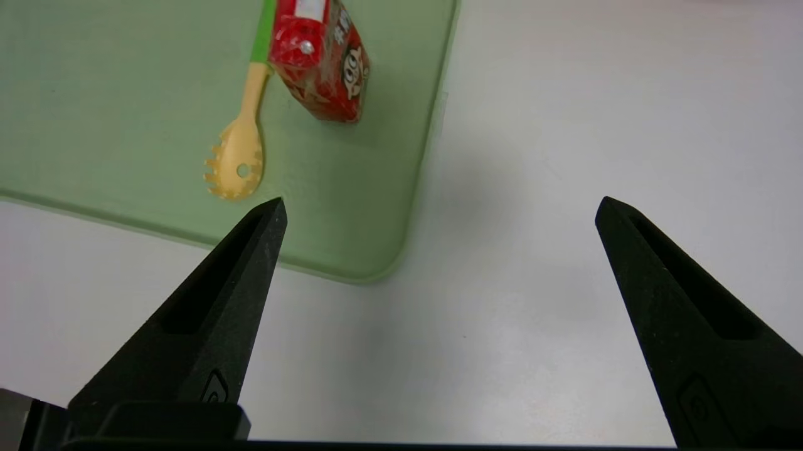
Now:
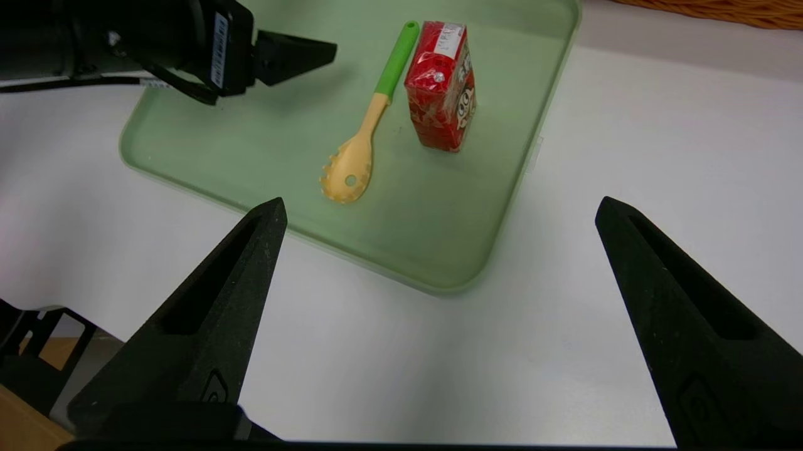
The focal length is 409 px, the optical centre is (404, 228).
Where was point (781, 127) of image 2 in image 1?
[684, 55]
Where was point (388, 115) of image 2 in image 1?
[272, 87]
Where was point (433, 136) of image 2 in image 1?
[322, 111]
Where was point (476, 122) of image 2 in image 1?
[372, 84]
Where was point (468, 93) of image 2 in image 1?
[354, 53]
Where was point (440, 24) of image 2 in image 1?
out of view
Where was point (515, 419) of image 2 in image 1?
[455, 398]
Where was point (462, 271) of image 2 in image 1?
[381, 256]
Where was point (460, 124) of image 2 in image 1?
[352, 92]
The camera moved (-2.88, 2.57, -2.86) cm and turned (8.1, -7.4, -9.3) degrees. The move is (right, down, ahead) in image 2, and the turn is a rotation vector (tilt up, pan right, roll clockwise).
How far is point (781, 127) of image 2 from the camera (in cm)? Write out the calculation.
Match in image 1: (684, 55)
Lens distortion: small
With the camera's turn undone = (684, 55) rotated by (-8.1, 7.4, 9.3) degrees = (777, 159)
Shift in y = 159 − 127 = 32 px
Pixels from centre = 159 − 228 = -69 px
Depth = (focal length × move down − pixels from centre × move ahead) ÷ shift = (409 × 2.57 − (-69) × (-2.86)) ÷ 32 = (1051.13 − 197.34) ÷ 32 = 853.79 ÷ 32 = 26.7 cm
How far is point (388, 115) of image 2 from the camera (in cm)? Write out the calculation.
Match in image 1: (272, 87)
Lens distortion: small
With the camera's turn undone = (272, 87) rotated by (-8.1, 7.4, 9.3) degrees = (350, 138)
Shift in x = 350 − 388 = -38 px
Pixels from centre = 350 − 404 = -54 px
Depth = (focal length × move right − pixels from centre × move ahead) ÷ shift = (409 × (-2.88) − (-54) × (-2.86)) ÷ (-38) = (-1177.92 − 154.44) ÷ (-38) = -1332.36 ÷ (-38) = 35.1 cm
